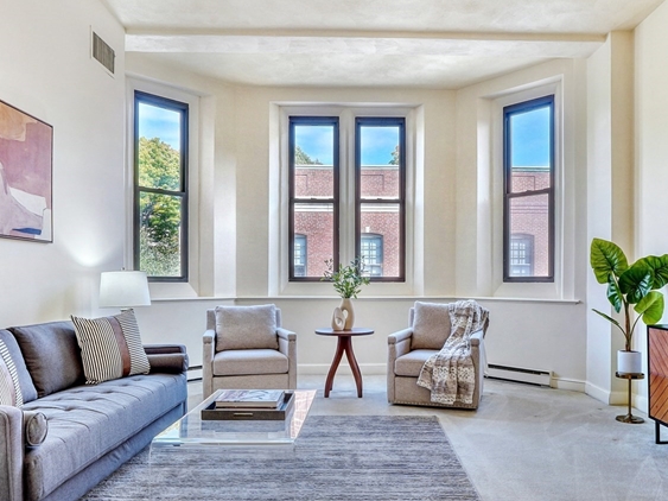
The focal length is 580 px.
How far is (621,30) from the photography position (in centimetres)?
514

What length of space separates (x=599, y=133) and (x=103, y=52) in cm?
441

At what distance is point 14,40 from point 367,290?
14.3 ft

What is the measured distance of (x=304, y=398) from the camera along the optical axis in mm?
3452

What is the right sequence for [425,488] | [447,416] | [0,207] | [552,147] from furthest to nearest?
[552,147] → [447,416] → [0,207] → [425,488]

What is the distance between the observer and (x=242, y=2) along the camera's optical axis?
4.89 metres

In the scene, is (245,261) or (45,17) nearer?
(45,17)

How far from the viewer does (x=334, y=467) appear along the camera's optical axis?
135 inches

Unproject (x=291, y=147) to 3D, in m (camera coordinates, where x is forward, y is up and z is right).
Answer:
(7.21, 1.24, -0.50)

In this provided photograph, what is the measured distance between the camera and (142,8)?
5.04m

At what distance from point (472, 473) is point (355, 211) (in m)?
4.25

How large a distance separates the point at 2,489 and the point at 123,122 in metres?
3.97

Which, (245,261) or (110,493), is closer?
(110,493)

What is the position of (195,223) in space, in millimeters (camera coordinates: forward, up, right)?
(6660, 286, -1537)

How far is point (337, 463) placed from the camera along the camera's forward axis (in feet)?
11.4

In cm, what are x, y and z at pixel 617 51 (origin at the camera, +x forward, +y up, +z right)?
(513, 177, 255)

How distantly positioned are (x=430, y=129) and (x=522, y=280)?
82.7 inches

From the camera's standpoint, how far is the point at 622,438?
3.91m

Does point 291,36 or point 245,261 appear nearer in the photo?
point 291,36

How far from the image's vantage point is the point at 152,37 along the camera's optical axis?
548 cm

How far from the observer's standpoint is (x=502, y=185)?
21.8 ft

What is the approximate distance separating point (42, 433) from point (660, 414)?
364 cm

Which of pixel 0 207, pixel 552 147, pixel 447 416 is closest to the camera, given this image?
pixel 0 207
